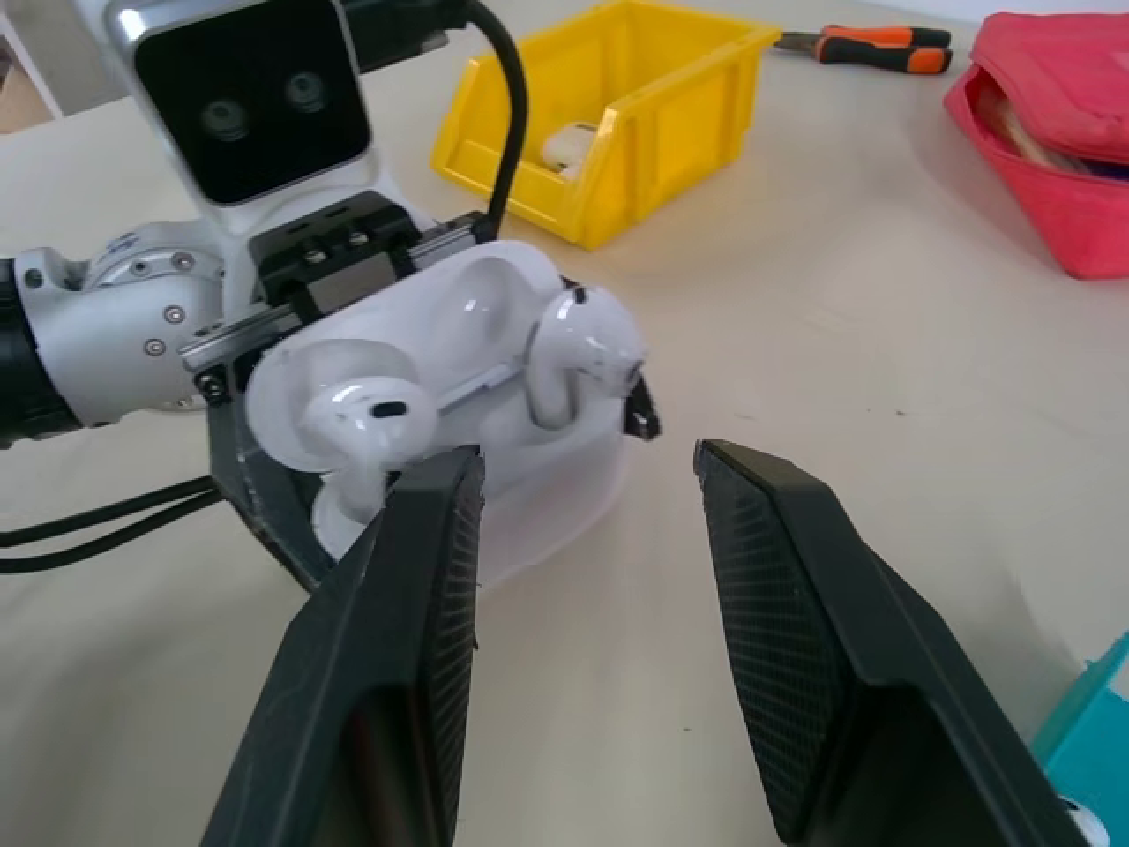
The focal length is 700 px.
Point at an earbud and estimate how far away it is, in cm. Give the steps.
Position in the image: (586, 334)
Opposite edges: (527, 377), (634, 324)
Size in the image = √((634 − 527)² + (377 − 324)²) = 119 px
Actual size ≈ 2.1 cm
Depth = focal length × actual size ÷ size in the image = 700 × 2.1 ÷ 119 = 12.4 cm
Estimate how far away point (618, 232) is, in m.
0.407
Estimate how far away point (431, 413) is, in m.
0.117
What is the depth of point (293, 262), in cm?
15.8
